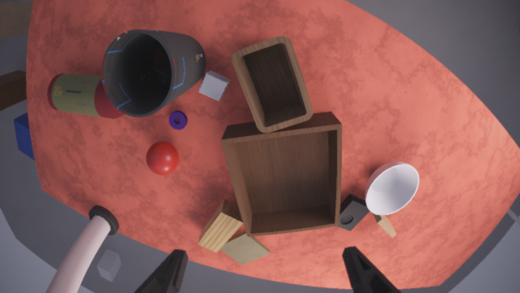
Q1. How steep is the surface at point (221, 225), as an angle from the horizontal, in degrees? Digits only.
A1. 0

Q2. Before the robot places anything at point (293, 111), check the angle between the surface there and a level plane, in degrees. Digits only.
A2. 90

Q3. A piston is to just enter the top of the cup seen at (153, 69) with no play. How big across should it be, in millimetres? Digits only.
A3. 86

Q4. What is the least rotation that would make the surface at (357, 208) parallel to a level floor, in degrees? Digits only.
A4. 0

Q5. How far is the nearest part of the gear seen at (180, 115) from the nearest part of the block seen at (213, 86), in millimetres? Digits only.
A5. 53

